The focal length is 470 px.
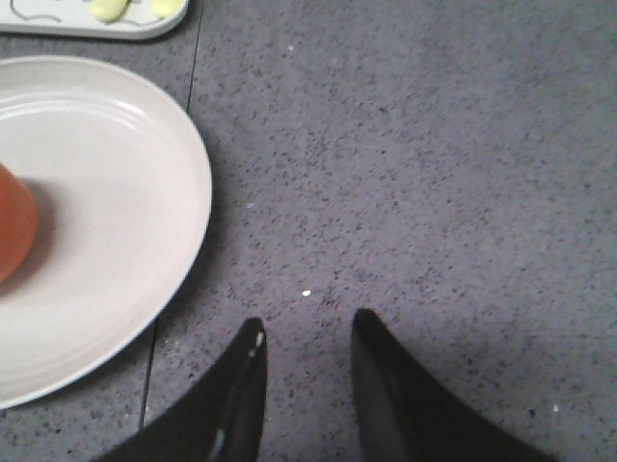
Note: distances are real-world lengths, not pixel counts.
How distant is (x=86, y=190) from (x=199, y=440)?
23.5cm

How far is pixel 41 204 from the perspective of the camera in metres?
0.264

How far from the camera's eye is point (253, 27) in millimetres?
343

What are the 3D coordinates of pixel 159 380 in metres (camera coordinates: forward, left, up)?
(0.222, 0.068, -0.075)

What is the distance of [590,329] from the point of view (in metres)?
0.241

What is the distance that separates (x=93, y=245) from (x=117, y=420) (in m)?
0.089

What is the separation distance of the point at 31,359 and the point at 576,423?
0.253m

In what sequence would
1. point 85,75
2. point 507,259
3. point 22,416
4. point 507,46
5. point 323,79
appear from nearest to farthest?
1. point 22,416
2. point 507,259
3. point 85,75
4. point 323,79
5. point 507,46

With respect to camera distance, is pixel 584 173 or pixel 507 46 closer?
pixel 584 173

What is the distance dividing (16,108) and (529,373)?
31.9 centimetres

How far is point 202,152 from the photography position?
0.251 meters

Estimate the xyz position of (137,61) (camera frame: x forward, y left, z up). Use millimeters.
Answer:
(323, 113, 107)

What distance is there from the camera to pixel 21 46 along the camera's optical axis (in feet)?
1.068

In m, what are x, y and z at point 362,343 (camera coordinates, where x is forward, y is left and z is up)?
(0.097, -0.012, -0.025)

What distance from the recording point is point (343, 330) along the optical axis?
23.6cm

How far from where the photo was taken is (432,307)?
24.4 centimetres

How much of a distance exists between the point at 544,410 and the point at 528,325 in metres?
0.040

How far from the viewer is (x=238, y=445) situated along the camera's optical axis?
0.075 metres

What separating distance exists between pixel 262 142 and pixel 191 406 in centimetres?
22.9

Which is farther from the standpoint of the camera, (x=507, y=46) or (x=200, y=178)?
(x=507, y=46)

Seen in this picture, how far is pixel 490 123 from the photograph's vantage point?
30.5 cm

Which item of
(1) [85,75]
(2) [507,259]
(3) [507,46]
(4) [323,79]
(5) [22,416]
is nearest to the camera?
(5) [22,416]

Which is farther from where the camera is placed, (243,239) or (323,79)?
(323,79)
